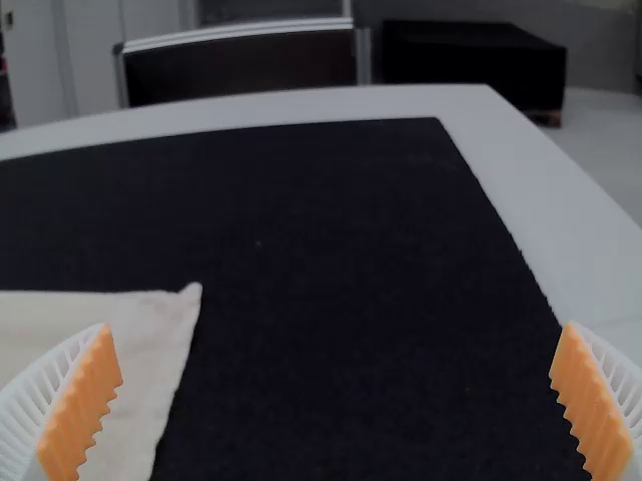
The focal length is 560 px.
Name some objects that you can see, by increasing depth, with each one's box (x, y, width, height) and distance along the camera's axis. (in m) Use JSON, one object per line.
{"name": "white cloth", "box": [0, 284, 202, 197], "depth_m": 0.420}
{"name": "black cloth mat", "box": [0, 119, 589, 362], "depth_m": 0.438}
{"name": "black box", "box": [382, 20, 185, 104], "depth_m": 2.937}

